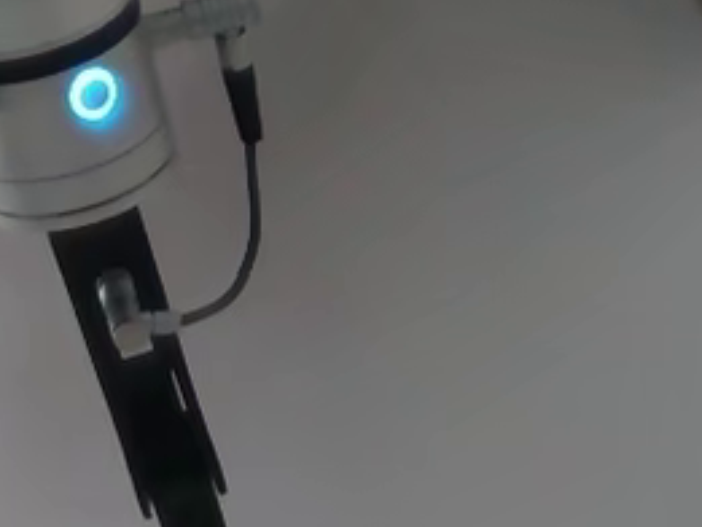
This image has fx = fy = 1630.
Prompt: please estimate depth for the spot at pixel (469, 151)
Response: 81.5 cm

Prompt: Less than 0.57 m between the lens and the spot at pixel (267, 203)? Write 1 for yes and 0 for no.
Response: 0

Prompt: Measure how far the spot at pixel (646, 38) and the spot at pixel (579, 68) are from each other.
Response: 3.6 cm

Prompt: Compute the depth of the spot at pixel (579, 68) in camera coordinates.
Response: 80.1 cm

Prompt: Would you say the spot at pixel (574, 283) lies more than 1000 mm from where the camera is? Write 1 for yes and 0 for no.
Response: 0

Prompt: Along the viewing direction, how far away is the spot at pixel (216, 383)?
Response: 83.7 cm

